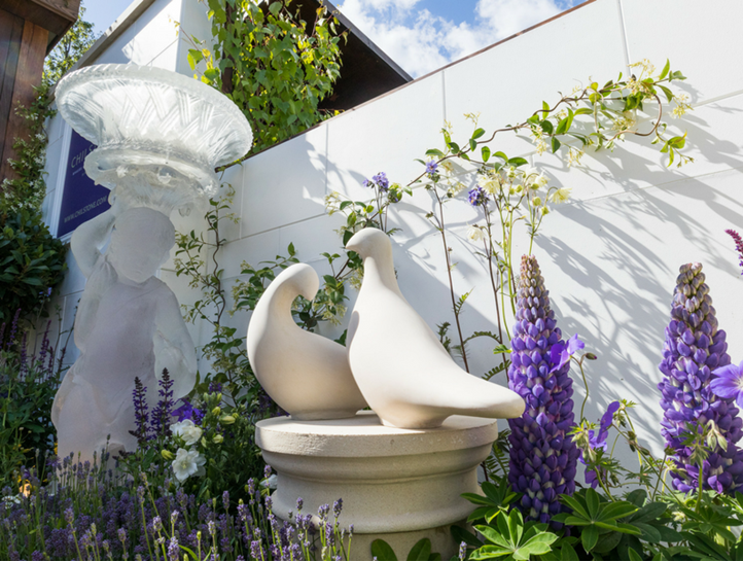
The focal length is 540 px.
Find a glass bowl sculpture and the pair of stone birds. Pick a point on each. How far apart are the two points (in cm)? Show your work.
Glass bowl sculpture: pixel (153, 131), depth ~ 147.2 cm
Pair of stone birds: pixel (368, 354), depth ~ 90.4 cm
Offset in the image plane ~ 78.8 cm
Depth offset = 147.2 - 90.4 = 56.8 cm
Total distance = sqrt(offset in the image plane**2 + depth offset**2) = sqrt(78.8**2 + 56.8**2) = 97.1 cm
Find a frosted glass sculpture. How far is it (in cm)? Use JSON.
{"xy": [141, 235], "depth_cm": 148.7}
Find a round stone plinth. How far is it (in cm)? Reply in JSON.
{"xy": [379, 473], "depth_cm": 81.6}
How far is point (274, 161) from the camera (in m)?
2.013
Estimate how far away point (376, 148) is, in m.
1.707
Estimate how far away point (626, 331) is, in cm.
118.5
